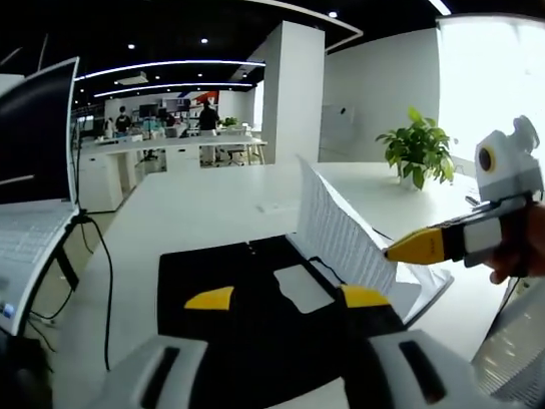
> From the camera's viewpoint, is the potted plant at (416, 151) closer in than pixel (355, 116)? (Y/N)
Y
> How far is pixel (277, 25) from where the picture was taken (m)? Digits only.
2.67
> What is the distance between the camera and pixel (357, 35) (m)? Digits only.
2.49
